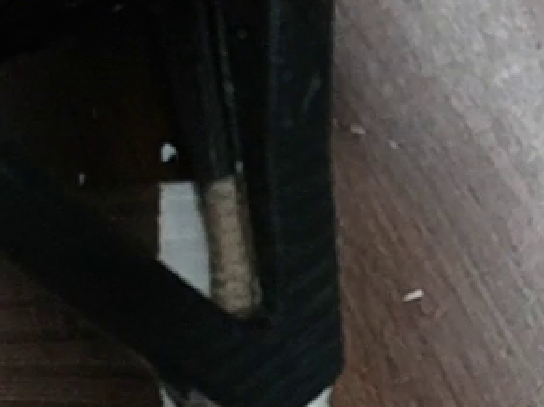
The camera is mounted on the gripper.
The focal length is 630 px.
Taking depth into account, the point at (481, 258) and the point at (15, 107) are 9.2 centimeters apart.
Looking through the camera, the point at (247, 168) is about 7.5 centimeters away.
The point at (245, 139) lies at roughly 7.4 centimeters from the camera.
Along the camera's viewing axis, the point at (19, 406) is 11.2 centimeters out.
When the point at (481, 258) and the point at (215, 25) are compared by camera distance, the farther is the point at (481, 258).
